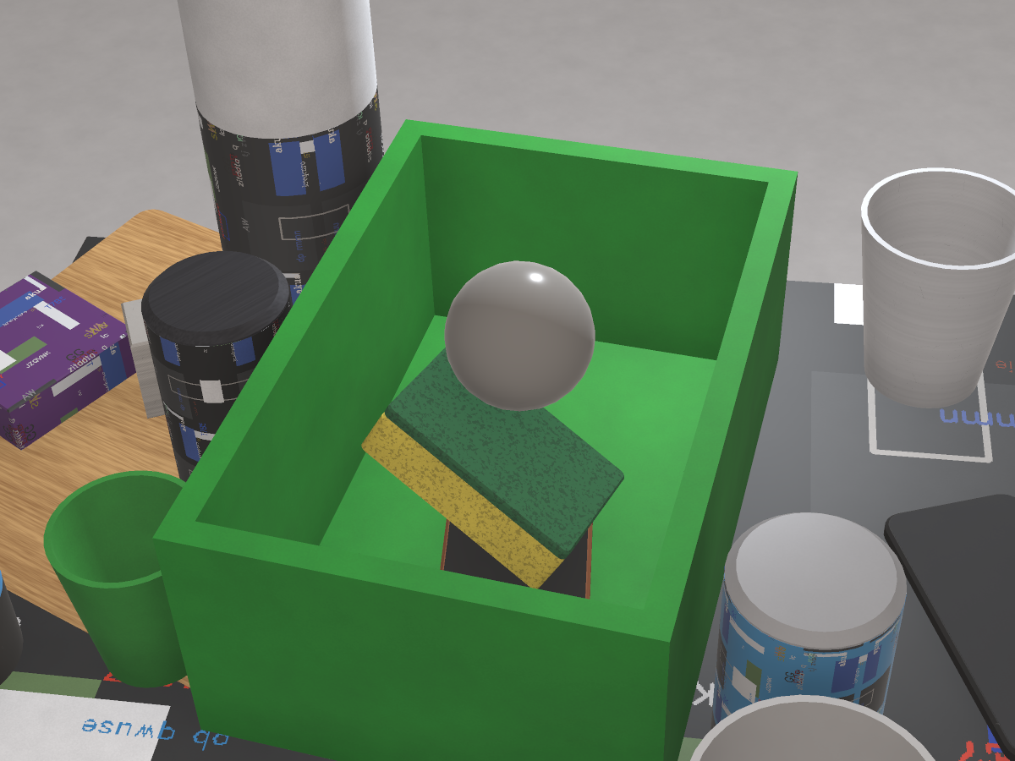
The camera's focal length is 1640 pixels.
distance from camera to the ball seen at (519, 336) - 69.7 cm.
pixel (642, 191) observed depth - 81.1 cm.
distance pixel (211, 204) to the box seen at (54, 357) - 160.1 cm.
